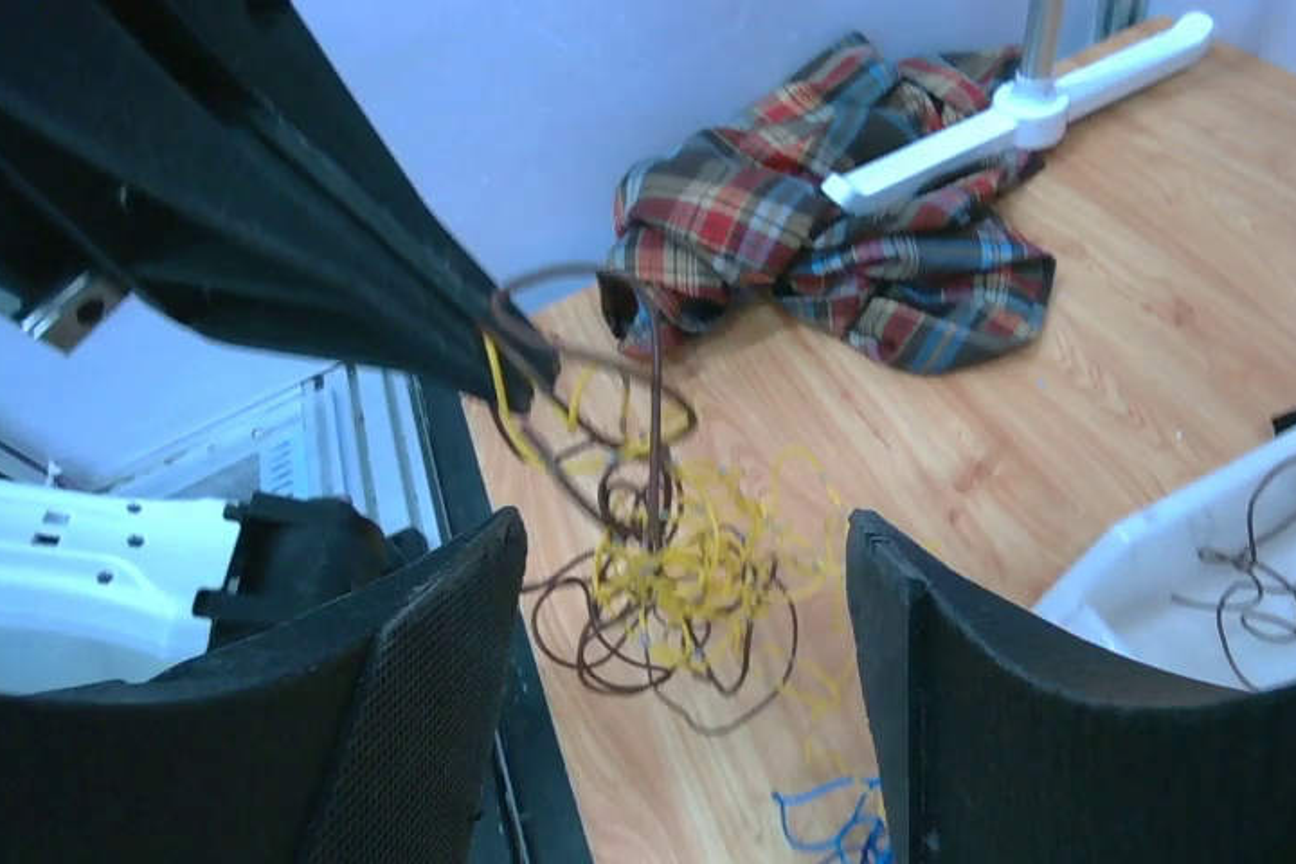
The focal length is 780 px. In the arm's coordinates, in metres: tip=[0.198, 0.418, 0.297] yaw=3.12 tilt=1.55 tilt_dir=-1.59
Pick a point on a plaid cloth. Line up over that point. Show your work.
Plaid cloth: at (918, 279)
Spot straight below the gripper: (833, 838)
Error right in the image ≈ 0.091 m
Error up in the image ≈ 0.325 m
Image right, in the arm's axes = (cos(yaw), sin(yaw)) = (cos(3.12), sin(3.12)) = (-1.000, 0.022)
Image up, in the arm's axes = (-sin(yaw), cos(yaw)) = (-0.022, -1.000)
Move = error right × image right + error up × image up = 0.091 × (-1.000, 0.022) + 0.325 × (-0.022, -1.000) = (-0.098, -0.323) m
Target = tip + move = (0.198, 0.418) + (-0.098, -0.323) = (0.100, 0.095) m
Length of the move = √((-0.098)² + (-0.323)²) = 0.338 m
Lined up before moving (within 0.02 m)? 0.338 ≥ 0.02, so no
